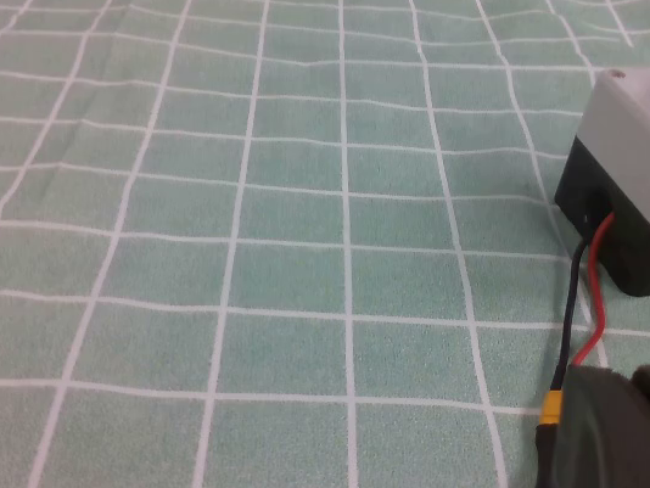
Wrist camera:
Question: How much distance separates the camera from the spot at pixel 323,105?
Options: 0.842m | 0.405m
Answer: 0.405m

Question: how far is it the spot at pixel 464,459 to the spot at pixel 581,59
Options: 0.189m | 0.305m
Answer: 0.305m

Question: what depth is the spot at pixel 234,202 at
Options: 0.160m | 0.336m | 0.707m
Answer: 0.336m

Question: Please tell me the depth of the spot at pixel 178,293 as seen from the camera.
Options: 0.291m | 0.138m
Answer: 0.291m

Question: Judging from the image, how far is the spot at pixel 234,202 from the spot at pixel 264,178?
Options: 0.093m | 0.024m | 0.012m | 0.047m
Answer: 0.024m

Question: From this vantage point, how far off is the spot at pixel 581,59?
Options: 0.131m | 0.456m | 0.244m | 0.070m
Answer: 0.456m

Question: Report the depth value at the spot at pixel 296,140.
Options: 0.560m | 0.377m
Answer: 0.377m

